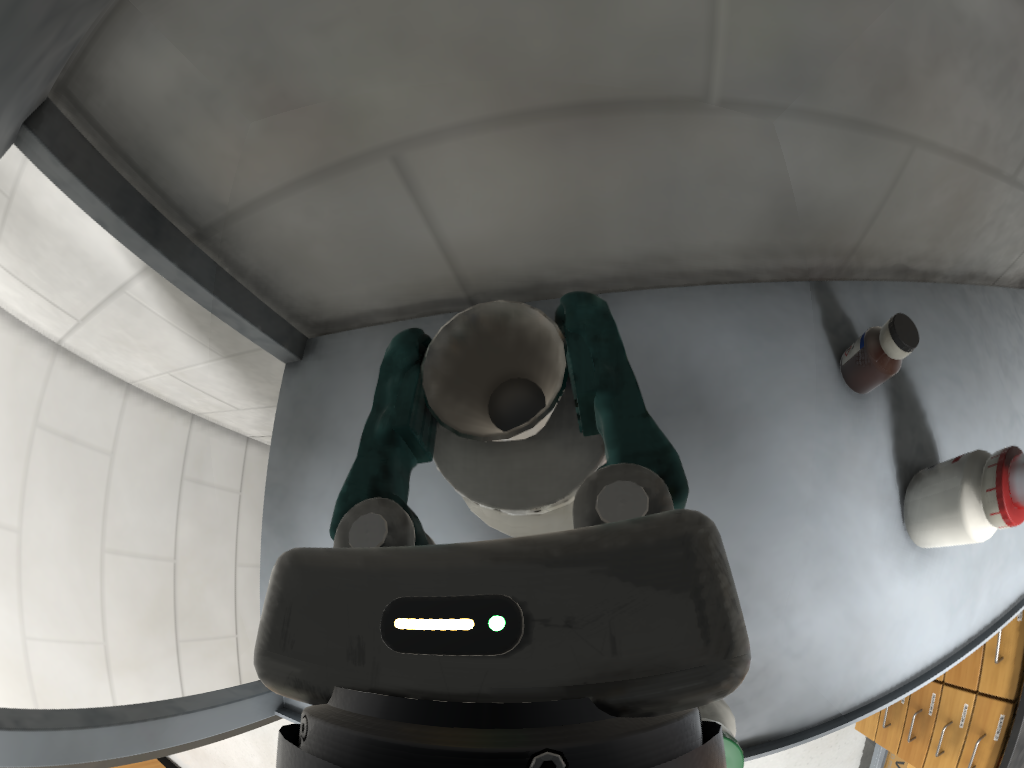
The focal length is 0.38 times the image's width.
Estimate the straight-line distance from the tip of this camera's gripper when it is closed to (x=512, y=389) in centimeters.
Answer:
2.2

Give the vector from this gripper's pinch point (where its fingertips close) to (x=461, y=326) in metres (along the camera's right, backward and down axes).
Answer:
(-0.011, 0.008, -0.003)

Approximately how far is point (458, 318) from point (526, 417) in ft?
0.14

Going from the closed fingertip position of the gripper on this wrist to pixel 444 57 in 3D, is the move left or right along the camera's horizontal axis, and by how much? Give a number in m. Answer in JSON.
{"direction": "left", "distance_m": 0.032}

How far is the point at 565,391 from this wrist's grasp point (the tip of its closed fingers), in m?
0.03

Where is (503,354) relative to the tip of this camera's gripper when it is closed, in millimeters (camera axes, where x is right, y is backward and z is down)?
(2, -6, 4)

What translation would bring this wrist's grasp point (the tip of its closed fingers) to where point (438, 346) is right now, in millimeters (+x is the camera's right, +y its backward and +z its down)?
(-17, 11, 3)

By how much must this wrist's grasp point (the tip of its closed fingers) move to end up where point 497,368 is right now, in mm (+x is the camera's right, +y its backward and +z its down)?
(-1, -11, 8)

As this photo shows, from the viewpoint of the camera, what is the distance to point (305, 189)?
0.23m

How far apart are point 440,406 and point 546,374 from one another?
0.04m

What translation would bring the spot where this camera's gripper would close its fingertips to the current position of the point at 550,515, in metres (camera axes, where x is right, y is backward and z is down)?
(0.020, -0.031, 0.068)

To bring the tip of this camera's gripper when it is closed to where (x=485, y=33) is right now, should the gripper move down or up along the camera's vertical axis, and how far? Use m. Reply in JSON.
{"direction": "up", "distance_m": 0.170}

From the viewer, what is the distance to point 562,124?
201 millimetres

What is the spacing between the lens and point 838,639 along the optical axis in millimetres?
177

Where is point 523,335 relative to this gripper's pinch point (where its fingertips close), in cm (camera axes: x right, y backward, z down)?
(0.8, 0.4, -0.1)

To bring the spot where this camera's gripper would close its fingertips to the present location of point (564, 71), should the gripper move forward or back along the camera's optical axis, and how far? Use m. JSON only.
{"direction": "forward", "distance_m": 0.044}

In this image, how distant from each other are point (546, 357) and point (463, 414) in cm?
3.1

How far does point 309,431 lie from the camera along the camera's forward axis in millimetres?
345

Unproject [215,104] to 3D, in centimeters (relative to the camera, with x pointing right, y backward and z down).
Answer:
(-18.9, -14.8, -17.8)

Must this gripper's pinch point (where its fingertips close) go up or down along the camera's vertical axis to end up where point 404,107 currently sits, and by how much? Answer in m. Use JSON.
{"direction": "up", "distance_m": 0.152}
